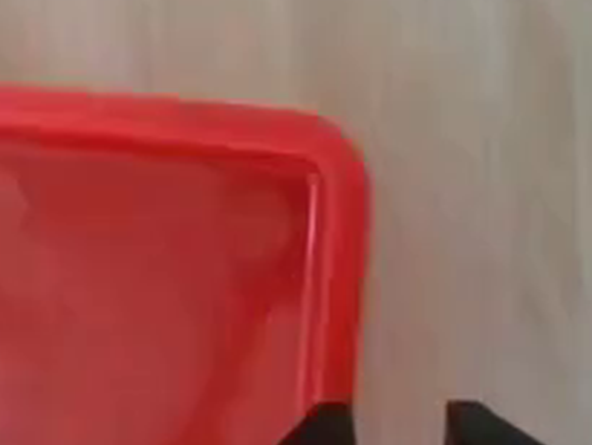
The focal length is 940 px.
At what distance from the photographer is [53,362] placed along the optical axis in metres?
0.180

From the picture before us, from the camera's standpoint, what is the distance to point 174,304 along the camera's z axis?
171 millimetres

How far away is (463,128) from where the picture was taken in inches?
6.02

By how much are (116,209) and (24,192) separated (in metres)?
0.018

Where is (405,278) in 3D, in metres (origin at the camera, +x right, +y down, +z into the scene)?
(0.019, 0.010, 0.160)

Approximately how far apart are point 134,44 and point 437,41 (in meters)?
0.054

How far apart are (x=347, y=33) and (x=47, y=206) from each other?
0.207ft

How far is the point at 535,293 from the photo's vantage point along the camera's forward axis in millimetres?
154

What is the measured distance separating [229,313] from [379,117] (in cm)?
4.4

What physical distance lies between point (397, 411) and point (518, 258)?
0.117 feet

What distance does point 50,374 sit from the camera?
180 millimetres

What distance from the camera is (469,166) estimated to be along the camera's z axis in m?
0.154

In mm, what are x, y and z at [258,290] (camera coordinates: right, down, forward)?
(-7, 12, 167)

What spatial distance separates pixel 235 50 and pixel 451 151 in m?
0.041

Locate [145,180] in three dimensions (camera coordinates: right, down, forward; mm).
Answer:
(-26, -7, 167)

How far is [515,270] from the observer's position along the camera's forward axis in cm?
15.5

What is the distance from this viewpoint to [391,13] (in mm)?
153

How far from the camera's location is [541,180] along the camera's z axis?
0.151m
